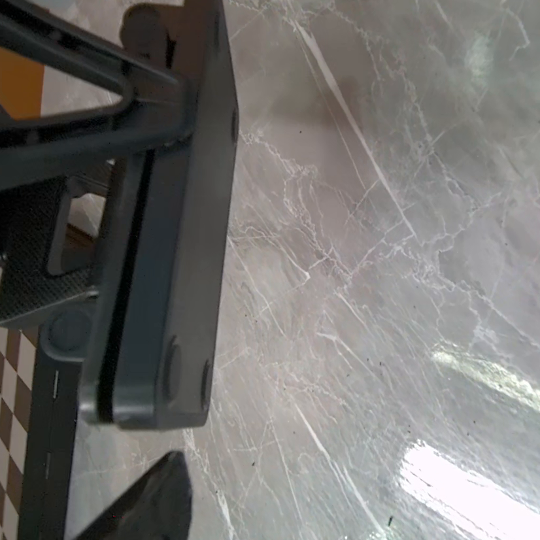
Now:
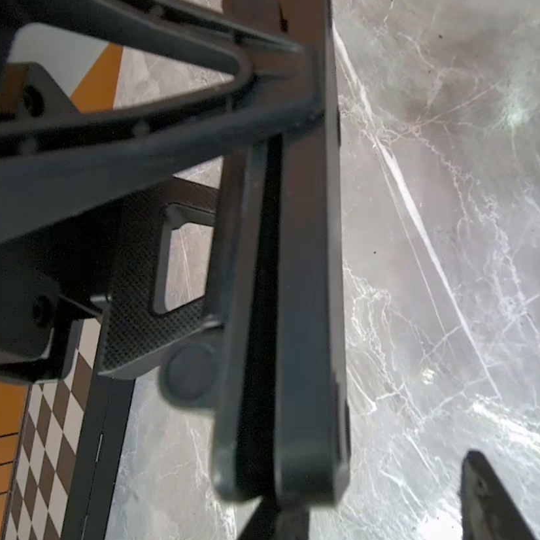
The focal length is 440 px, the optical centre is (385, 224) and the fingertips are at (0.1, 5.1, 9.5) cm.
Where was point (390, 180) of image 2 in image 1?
[311, 59]
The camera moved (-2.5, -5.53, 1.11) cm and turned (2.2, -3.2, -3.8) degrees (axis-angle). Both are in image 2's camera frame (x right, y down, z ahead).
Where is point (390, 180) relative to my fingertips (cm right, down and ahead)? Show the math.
Same point in image 1: (311, 59)
Lens distortion: small, but non-square pixels can throw off triangulation
Estimated depth ≈ 23.7 cm
Right of the camera ≈ 0.3 cm
Down from the camera ≈ -2.2 cm
Offset = (right, down, depth) − fingertips = (0.3, -2.2, 23.7) − (0.1, 5.1, 9.5) = (0.2, -7.3, 14.2) cm
If I closed now, would that point be between the fingertips? no
